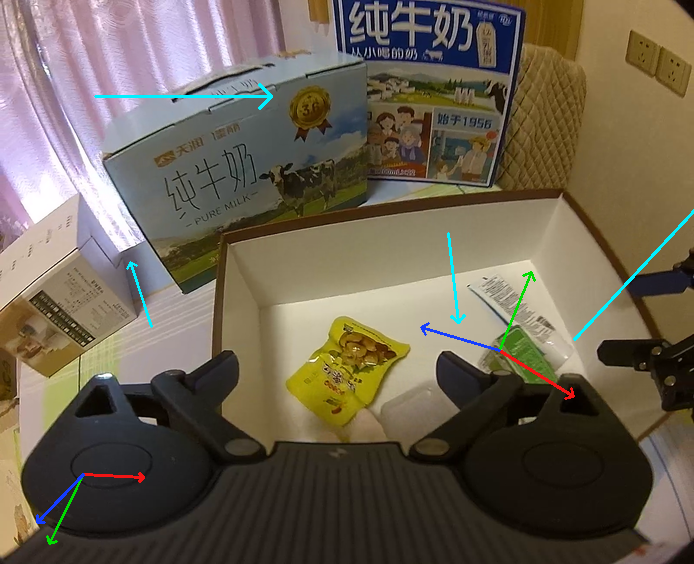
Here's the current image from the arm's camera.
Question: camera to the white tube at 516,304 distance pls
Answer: 320 millimetres

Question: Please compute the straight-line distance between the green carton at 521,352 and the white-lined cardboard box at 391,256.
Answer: 154 millimetres

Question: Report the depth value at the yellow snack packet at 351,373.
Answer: 282 millimetres

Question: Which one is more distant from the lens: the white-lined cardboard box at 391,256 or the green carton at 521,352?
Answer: the white-lined cardboard box

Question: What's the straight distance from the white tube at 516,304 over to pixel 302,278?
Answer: 235 millimetres

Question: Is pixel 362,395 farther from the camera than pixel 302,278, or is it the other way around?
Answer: pixel 302,278

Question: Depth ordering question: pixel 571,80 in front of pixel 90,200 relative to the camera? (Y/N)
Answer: Y

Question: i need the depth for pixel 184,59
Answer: 867 millimetres

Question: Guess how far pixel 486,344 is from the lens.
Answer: 305 millimetres

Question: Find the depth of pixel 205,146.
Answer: 261 millimetres

